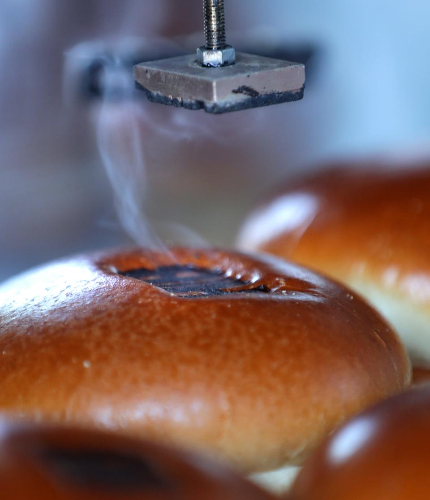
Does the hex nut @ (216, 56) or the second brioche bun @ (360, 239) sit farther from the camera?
The second brioche bun
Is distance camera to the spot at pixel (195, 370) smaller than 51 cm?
Yes
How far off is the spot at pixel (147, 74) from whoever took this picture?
About 26.2 cm
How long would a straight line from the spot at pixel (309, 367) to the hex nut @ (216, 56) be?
About 8.1 cm
